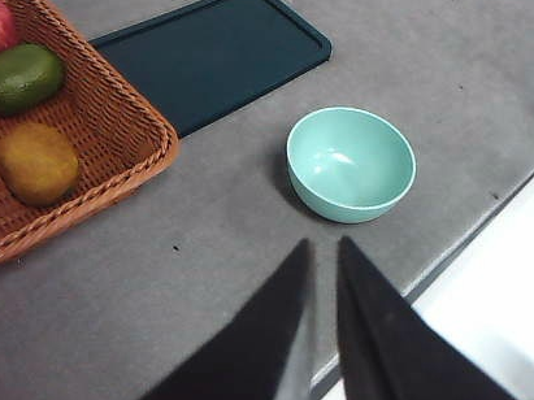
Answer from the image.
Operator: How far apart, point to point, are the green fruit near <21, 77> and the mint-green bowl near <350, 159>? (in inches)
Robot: 12.2
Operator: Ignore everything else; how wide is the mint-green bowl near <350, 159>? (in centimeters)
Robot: 11.9
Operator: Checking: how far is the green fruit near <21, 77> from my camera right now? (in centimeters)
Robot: 52.4
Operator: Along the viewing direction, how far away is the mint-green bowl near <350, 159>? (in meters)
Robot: 0.592
